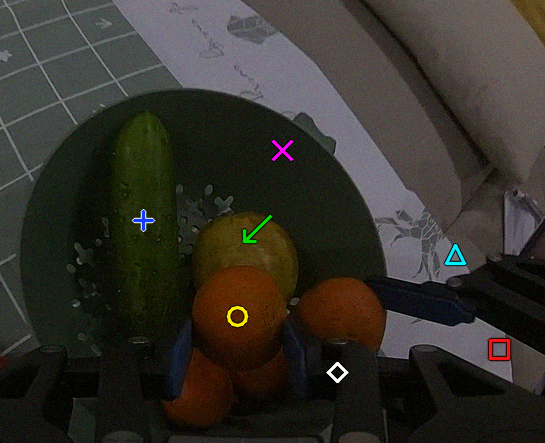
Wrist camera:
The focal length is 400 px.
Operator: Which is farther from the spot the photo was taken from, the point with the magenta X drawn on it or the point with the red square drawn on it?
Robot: the point with the red square drawn on it
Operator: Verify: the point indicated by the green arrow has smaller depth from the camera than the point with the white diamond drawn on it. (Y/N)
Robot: N
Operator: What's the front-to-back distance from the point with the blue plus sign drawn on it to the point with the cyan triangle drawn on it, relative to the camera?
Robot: 0.194 meters
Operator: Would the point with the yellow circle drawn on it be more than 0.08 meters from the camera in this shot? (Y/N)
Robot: Y
